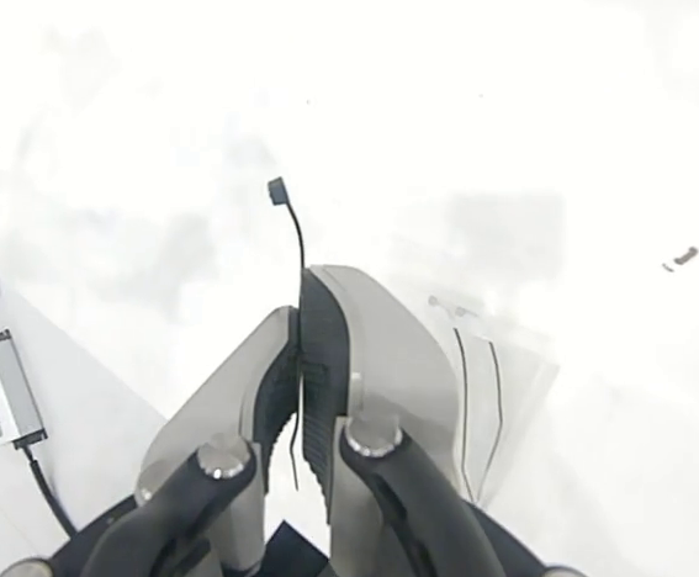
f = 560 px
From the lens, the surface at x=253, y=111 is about 10.8 in away.
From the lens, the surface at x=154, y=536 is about 2.8 in away.
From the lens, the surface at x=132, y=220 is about 12.0 in away.
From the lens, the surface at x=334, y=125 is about 10.3 in away.
